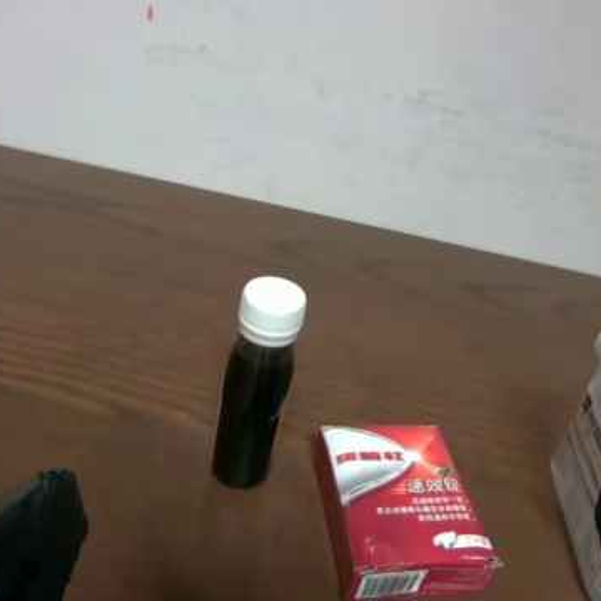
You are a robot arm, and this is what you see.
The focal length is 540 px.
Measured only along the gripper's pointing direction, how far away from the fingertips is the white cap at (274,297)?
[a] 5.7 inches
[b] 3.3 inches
a

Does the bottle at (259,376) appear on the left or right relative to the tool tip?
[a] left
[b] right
a

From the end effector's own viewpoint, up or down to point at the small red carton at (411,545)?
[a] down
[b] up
a

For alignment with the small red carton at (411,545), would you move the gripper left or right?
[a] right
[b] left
a

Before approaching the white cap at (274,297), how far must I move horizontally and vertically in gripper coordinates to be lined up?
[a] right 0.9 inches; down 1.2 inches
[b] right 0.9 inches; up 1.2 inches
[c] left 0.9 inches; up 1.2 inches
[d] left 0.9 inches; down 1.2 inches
d

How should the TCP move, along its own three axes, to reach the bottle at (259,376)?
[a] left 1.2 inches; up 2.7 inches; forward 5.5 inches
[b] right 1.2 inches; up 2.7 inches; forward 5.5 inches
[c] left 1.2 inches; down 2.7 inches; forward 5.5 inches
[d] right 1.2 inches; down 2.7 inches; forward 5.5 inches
c

